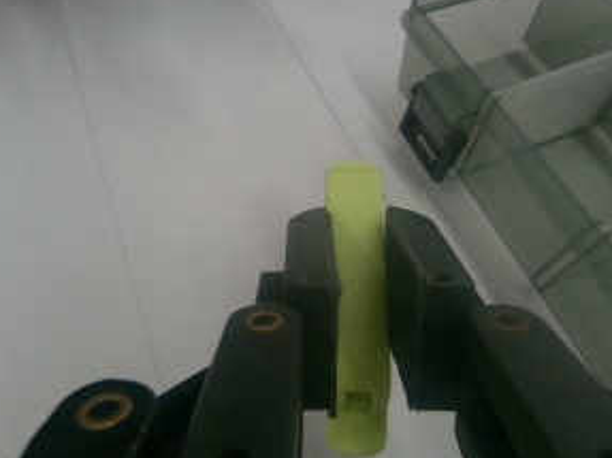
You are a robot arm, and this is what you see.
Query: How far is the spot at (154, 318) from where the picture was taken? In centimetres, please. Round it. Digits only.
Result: 15
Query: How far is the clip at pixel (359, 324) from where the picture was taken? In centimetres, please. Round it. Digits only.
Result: 9
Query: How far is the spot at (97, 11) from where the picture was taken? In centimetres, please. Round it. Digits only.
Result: 22
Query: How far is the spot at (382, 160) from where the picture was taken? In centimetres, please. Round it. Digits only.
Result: 18
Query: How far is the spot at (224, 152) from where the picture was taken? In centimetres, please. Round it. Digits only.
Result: 18
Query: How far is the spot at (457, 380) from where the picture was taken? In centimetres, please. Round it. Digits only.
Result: 7
